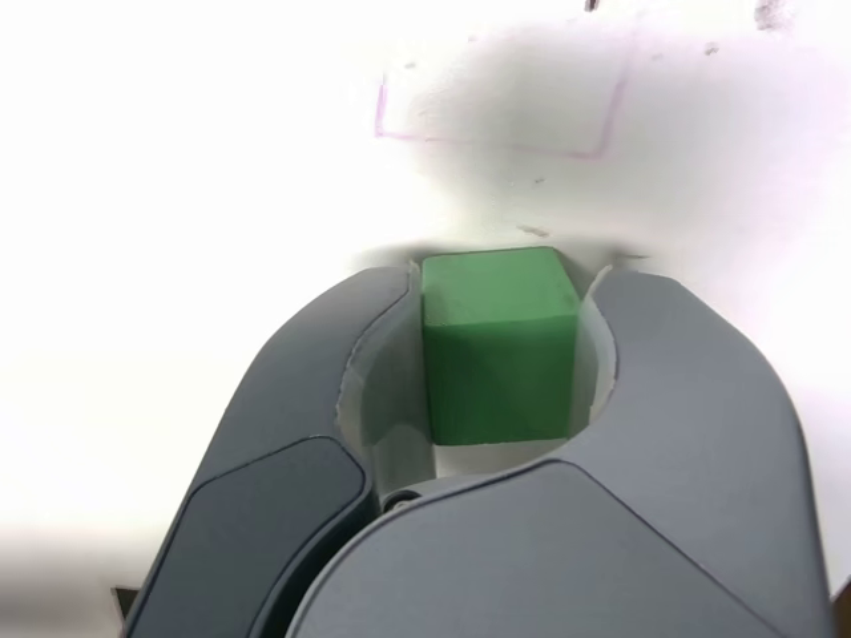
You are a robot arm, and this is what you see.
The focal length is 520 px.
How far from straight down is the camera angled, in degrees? Approx. 28°
